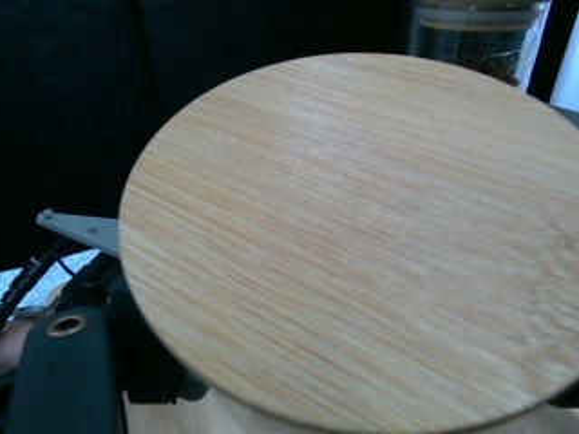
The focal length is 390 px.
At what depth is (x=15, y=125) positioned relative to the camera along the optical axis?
96.6 centimetres

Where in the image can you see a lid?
(380, 237)

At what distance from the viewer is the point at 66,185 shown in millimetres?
1099

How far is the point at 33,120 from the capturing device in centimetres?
98.1

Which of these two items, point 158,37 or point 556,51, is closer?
point 158,37

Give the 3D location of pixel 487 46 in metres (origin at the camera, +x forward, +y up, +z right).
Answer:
(0.179, 0.081, 0.093)

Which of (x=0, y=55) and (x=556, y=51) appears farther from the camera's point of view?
(x=556, y=51)

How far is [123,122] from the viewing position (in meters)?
1.11

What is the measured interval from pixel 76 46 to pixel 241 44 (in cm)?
42.7

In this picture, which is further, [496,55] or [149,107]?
[149,107]

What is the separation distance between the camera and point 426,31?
0.622ft

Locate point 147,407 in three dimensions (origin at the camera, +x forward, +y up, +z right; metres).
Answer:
(0.332, -0.160, -0.118)

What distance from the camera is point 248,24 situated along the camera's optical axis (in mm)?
1136

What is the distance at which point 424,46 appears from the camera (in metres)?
0.19

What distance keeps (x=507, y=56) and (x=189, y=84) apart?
42.87 inches

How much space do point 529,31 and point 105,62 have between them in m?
1.06

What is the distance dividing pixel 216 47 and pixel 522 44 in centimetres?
108.0

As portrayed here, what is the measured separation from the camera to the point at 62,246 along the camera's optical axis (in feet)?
1.06
